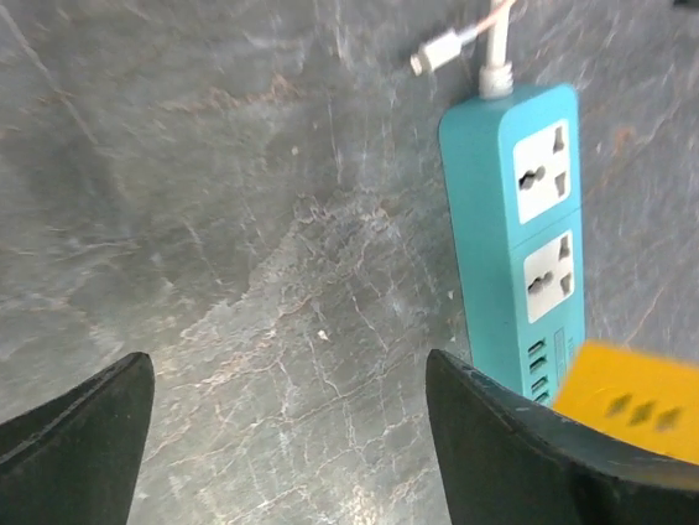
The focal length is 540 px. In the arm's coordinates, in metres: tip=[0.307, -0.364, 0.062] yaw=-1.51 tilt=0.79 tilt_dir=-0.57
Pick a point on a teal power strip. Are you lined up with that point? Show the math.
Teal power strip: pixel (506, 136)
Going straight down, the gripper lands at: (213, 317)
Error right in the image ~ 0.109 m
Error up in the image ~ 0.063 m
Image right, in the arm's axes = (cos(yaw), sin(yaw)) = (cos(-1.51), sin(-1.51)) = (0.061, -0.998)
Image up, in the arm's axes = (-sin(yaw), cos(yaw)) = (0.998, 0.061)
Move = error right * image right + error up * image up = 0.109 * (0.061, -0.998) + 0.063 * (0.998, 0.061) = (0.070, -0.105) m
Goal = tip + move = (0.307, -0.364) + (0.070, -0.105) = (0.377, -0.469) m
Length of the move = sqrt(0.070**2 + (-0.105)**2) = 0.126 m
Lined up (within 0.02 m)? 0.126 >= 0.02, so no
